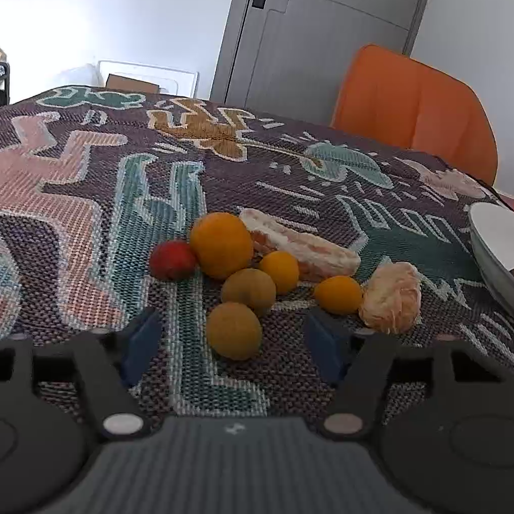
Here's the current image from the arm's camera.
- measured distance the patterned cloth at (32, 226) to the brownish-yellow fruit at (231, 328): 135 mm
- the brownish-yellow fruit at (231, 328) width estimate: 24 mm
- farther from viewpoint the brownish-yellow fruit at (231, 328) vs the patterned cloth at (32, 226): the patterned cloth
